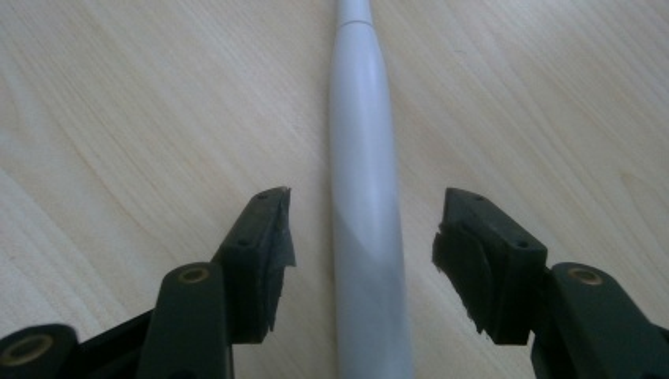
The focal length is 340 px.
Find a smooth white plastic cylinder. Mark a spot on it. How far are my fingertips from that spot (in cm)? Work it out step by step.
Where the fingertips would meet: at (361, 209), depth ≈ 11.2 cm
Smooth white plastic cylinder: at (373, 319), depth ≈ 11.3 cm
Forward = object depth - fingertip depth = 11.3 - 11.2 = 0.1 cm
Right of the fingertips ≈ 0.4 cm
Down from the fingertips ≈ 3.6 cm
Straight-line distance = √(forward² + right² + down²) = √(0.1² + 0.4² + 3.6²) = 3.6 cm
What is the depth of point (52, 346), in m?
0.052
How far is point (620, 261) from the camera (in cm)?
16.1
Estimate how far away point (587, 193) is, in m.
0.164
